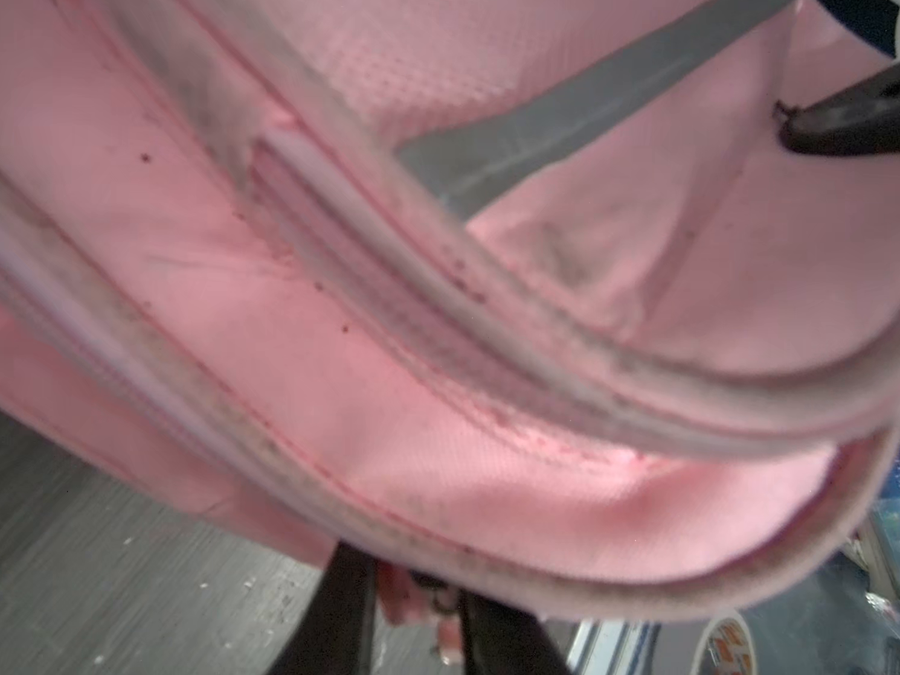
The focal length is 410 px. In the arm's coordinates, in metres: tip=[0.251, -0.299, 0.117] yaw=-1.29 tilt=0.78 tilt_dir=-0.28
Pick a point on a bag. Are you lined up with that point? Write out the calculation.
Bag: at (313, 169)
Going straight down, the gripper lands at: (408, 535)
Error right in the image ≈ -0.036 m
Error up in the image ≈ 0.057 m
Image right, in the arm's axes = (cos(yaw), sin(yaw)) = (cos(-1.29), sin(-1.29)) = (0.277, -0.961)
Image up, in the arm's axes = (-sin(yaw), cos(yaw)) = (0.961, 0.277)
Move = error right × image right + error up × image up = -0.036 × (0.277, -0.961) + 0.057 × (0.961, 0.277) = (0.045, 0.050) m
Goal = tip + move = (0.251, -0.299) + (0.045, 0.050) = (0.296, -0.249) m
Distance to move = √(0.045² + 0.050²) = 0.067 m
Lined up (within 0.02 m)? 0.067 ≥ 0.02, so no
